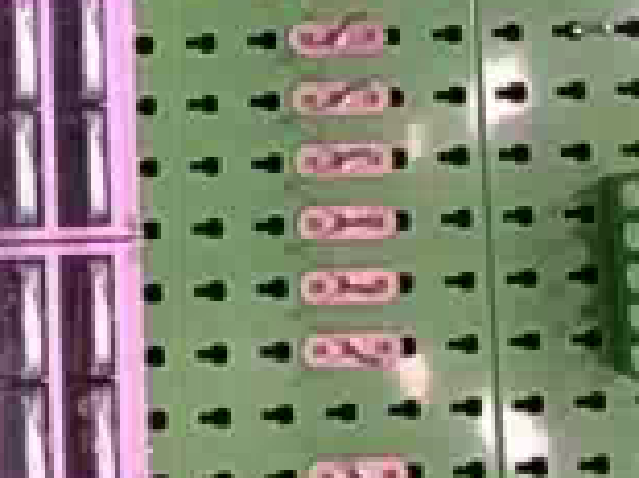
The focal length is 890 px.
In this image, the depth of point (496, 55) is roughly 73.4 centimetres.
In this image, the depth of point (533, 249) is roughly 73.8 centimetres.
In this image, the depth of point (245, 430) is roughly 70.8 centimetres.
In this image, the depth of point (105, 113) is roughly 54.3 centimetres.
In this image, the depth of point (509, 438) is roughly 73.4 centimetres.
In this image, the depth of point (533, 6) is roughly 73.8 centimetres.
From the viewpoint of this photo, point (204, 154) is 70.3 centimetres away.
